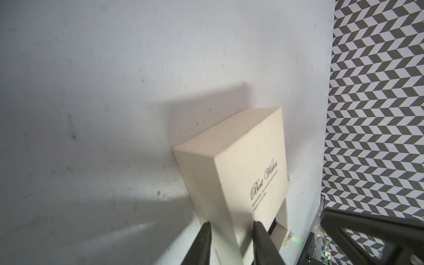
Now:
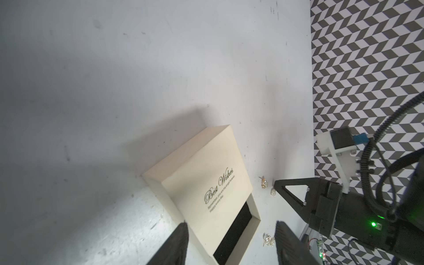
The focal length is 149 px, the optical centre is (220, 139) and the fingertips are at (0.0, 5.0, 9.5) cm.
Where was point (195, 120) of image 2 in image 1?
[238, 97]
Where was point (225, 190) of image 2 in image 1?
[268, 186]
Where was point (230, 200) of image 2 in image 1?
[270, 201]
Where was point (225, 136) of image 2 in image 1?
[275, 118]
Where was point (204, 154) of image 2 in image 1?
[257, 134]
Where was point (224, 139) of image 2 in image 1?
[273, 122]
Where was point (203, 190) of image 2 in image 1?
[251, 181]
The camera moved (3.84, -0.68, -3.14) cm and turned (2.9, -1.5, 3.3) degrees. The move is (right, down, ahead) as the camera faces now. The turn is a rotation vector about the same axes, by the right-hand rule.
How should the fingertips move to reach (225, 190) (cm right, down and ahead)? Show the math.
Same point in image 1: (268, 186)
Lens distortion: small
With the camera's turn undone = (268, 186) rotated by (-2.9, 1.5, -3.3) degrees = (276, 192)
Shift in x = 276 - 225 = 51 px
Pixels from centre = 276 - 220 = 56 px
Depth = (focal length * move right - pixels from centre * move ahead) / shift = (149 * 3.84 - 56 * (-3.14)) / 51 = (572.16 - (-175.84)) / 51 = 748 / 51 = 14.7 cm
Right of the camera: about 0.4 cm
Down from the camera: about 4.7 cm
From the fingertips = (right, down, depth) - fingertips = (0.4, 4.7, 14.7) - (0.0, 5.0, 9.5) = (0.4, -0.3, 5.2) cm
Between the fingers? no
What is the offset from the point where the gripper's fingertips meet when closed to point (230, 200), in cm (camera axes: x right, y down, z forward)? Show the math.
Same point in image 1: (270, 201)
Lens distortion: small
With the camera's turn undone = (270, 201) rotated by (-2.9, 1.5, -3.3) degrees = (279, 207)
Shift in x = 279 - 230 = 49 px
Pixels from centre = 279 - 220 = 59 px
Depth = (focal length * move right - pixels from centre * move ahead) / shift = (149 * 3.84 - 59 * (-3.14)) / 49 = (572.16 - (-185.26)) / 49 = 757.42 / 49 = 15.5 cm
Right of the camera: about 1.0 cm
Down from the camera: about 6.0 cm
From the fingertips = (right, down, depth) - fingertips = (1.0, 6.0, 15.5) - (0.0, 5.0, 9.5) = (1.0, 1.0, 6.0) cm
Between the fingers? no
